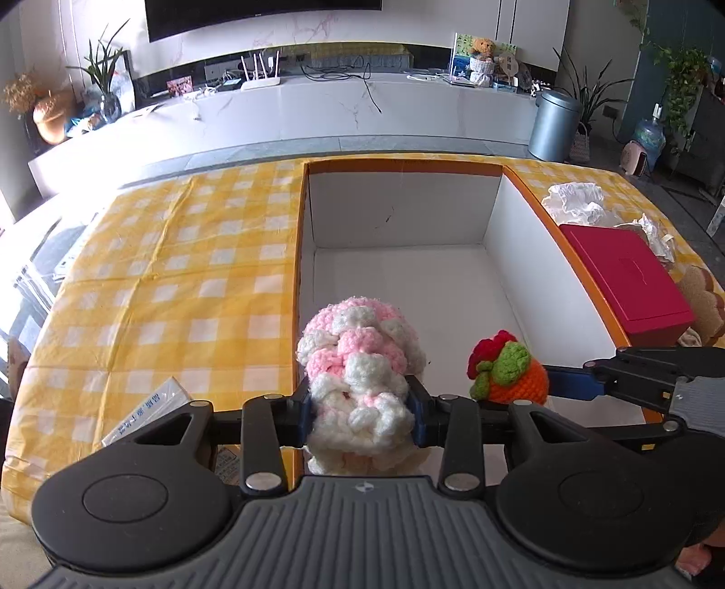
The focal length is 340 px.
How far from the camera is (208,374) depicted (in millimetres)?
274

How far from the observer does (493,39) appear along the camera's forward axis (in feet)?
4.51

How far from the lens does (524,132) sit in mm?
1620

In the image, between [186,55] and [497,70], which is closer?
[186,55]

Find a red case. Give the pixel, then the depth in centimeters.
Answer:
[627,281], 20.6 centimeters

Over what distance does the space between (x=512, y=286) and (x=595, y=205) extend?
0.23 metres

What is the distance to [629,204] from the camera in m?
0.52

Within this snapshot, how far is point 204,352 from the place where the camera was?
28.9cm

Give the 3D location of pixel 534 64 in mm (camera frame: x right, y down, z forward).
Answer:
(1037, -1440, 1477)

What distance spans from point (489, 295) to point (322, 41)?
1.72m

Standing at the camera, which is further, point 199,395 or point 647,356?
point 199,395

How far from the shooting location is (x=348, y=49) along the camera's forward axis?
1.42 metres

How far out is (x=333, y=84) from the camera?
4.469 ft

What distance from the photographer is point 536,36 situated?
132.8 centimetres

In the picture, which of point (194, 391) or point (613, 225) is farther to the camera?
point (613, 225)

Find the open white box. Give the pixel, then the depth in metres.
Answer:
[493, 212], 0.352 metres

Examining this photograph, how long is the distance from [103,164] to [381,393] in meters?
2.11

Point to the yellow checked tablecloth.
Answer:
(181, 271)

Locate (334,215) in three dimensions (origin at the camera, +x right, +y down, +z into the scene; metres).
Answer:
(-0.031, -0.090, 0.345)

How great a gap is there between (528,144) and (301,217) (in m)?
1.94
